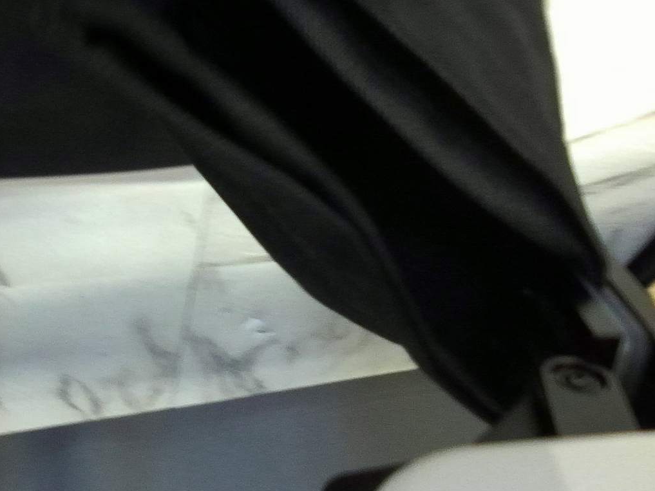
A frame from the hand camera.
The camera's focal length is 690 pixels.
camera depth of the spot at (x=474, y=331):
15 centimeters
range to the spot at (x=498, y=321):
15 centimeters
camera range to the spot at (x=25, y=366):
37 centimeters
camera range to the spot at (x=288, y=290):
39 centimeters
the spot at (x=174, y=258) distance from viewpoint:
34 centimeters
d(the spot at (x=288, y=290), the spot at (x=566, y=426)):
30 centimeters
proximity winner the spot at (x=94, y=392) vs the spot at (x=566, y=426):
the spot at (x=566, y=426)
